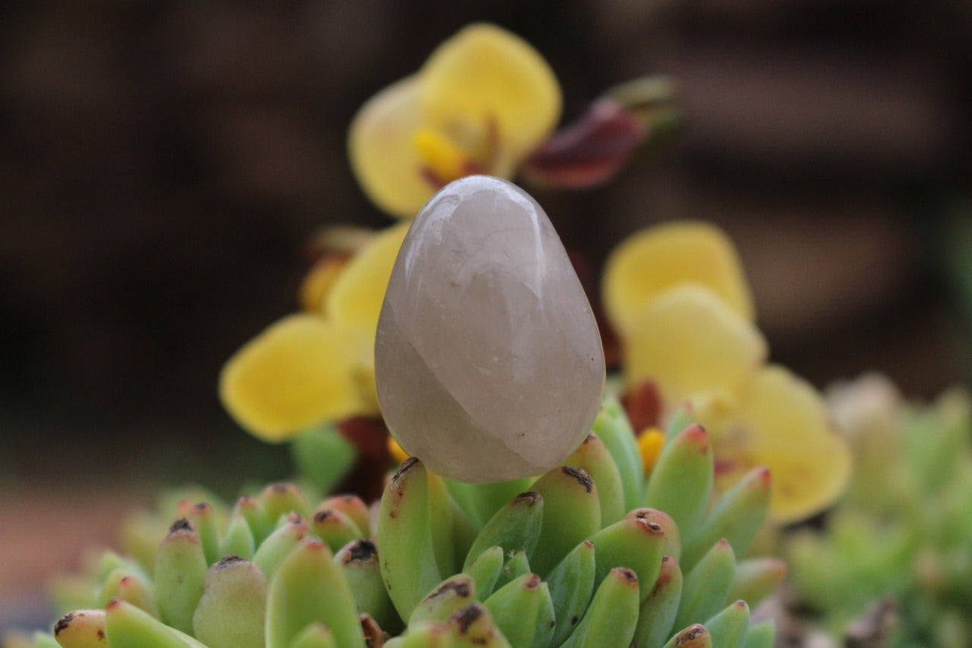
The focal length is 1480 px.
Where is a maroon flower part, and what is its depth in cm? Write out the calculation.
Pixel: (587, 148)
Edges: (528, 180), (639, 120)
Span in pixels = sqrt((639 - 528)^2 + (180 - 120)^2) = 126 px
Real span ≈ 1.2 cm
Distance from the camera = focal length * real span / span in pixels = 1480 * 1.2 / 126 = 14.1 cm
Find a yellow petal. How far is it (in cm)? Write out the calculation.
Pixel: (781, 442)
Edges: (738, 393), (835, 498)
Span in pixels = sqrt((835 - 738)^2 + (498 - 393)^2) = 143 px
Real span ≈ 1.4 cm
Distance from the camera = focal length * real span / span in pixels = 1480 * 1.4 / 143 = 14.5 cm
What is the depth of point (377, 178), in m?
0.150
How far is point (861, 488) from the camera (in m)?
0.179
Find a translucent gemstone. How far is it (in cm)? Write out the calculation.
Pixel: (488, 339)
Edges: (474, 178), (497, 478)
Span in pixels = sqrt((497 - 474)^2 + (478 - 178)^2) = 301 px
Real span ≈ 2.1 cm
Distance from the camera = focal length * real span / span in pixels = 1480 * 2.1 / 301 = 10.3 cm
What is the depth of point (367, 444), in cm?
13.9
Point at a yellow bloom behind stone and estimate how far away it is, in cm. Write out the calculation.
Pixel: (721, 365)
Edges: (630, 239), (822, 508)
Span in pixels = sqrt((822 - 630)^2 + (508 - 239)^2) = 330 px
Real span ≈ 3.2 cm
Distance from the camera = focal length * real span / span in pixels = 1480 * 3.2 / 330 = 14.4 cm
